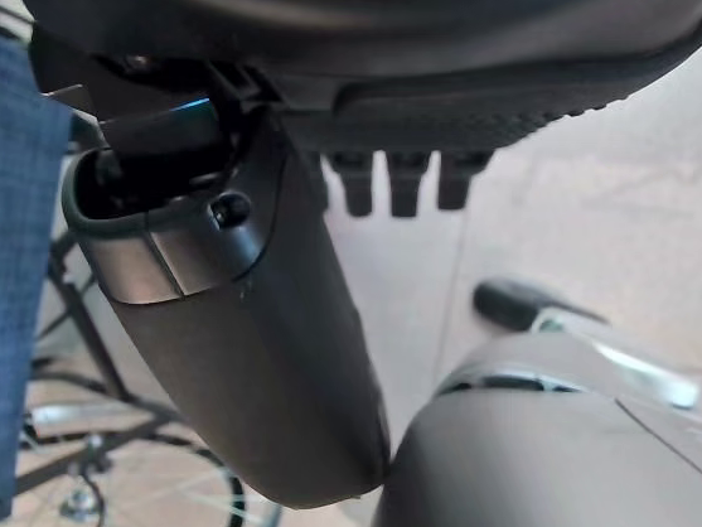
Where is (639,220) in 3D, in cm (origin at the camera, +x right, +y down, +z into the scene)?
(40.0, -6.1, 51.6)

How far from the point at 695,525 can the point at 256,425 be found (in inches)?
3.79

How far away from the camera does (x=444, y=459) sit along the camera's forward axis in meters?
0.098

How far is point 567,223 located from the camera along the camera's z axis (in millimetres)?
532

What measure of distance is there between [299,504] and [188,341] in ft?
0.159

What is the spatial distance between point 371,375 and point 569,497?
50 millimetres

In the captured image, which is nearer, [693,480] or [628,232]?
[693,480]

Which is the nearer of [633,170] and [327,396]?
[327,396]

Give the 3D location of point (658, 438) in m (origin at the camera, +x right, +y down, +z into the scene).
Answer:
(0.092, 0.052, 0.111)

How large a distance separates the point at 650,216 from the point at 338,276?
607mm

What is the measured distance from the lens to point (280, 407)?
0.072m

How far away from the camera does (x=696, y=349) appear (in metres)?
0.485

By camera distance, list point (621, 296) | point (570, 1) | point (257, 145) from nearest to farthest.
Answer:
point (570, 1) → point (257, 145) → point (621, 296)

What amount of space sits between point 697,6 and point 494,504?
0.300 ft

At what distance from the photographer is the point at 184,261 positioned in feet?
0.191

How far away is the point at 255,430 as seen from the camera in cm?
7.5

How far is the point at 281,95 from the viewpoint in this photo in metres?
0.067

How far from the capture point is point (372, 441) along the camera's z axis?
3.24 inches

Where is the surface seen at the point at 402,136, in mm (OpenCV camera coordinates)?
(11, -27, 82)

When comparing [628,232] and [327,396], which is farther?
[628,232]

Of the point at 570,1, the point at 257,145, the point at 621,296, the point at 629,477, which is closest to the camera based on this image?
the point at 570,1

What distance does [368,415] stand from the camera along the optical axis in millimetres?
81

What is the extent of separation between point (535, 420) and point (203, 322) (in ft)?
0.309
